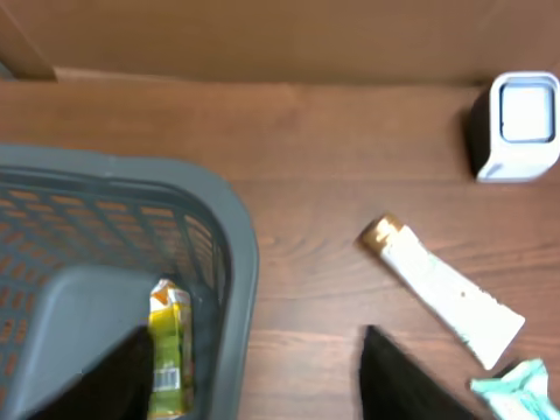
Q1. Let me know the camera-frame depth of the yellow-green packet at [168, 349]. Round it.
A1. 39 centimeters from the camera.

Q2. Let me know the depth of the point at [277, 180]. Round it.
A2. 55 centimeters from the camera.

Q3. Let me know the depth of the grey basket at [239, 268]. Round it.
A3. 23 centimeters from the camera.

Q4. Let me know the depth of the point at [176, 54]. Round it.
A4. 57 centimeters from the camera.

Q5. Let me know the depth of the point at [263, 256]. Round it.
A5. 51 centimeters from the camera.

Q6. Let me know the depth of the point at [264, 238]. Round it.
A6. 52 centimeters from the camera.

